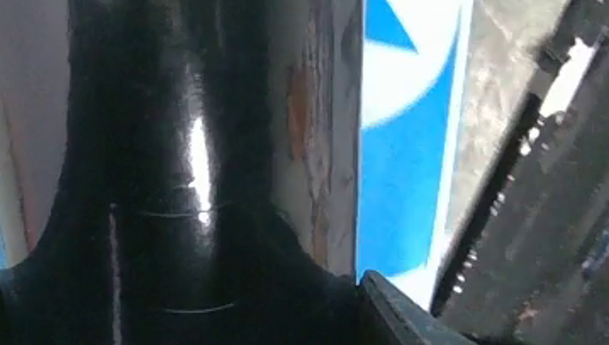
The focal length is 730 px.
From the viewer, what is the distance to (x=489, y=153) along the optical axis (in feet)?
0.960

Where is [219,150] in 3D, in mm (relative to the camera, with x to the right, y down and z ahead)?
(-11, -3, 96)

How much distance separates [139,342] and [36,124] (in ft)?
0.114

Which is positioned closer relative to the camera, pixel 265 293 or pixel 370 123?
pixel 265 293

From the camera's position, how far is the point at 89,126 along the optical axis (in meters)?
0.092

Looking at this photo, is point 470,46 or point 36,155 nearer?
point 36,155

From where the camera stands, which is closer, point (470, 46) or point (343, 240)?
point (343, 240)

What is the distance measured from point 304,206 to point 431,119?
0.472 ft

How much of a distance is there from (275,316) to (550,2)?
20.4cm

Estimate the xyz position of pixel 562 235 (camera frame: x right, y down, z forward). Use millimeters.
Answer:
(107, 27, 320)

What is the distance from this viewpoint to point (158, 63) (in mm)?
89

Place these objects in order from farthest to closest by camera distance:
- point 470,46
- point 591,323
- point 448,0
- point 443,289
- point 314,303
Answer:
point 591,323 > point 443,289 > point 470,46 > point 448,0 > point 314,303

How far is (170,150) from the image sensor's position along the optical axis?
9.4cm

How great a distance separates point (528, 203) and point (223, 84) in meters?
0.238

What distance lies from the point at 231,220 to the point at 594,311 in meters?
0.287

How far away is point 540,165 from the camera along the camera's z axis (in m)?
0.302

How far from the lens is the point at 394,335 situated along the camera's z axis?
0.362ft

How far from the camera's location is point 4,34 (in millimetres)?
91

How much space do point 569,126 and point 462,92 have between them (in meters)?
0.051

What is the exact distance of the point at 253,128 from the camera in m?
0.097

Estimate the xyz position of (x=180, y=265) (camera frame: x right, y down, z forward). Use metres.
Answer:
(-0.017, 0.013, 0.100)

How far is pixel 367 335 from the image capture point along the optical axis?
0.125 metres

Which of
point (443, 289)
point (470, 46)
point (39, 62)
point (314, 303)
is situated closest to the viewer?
point (39, 62)
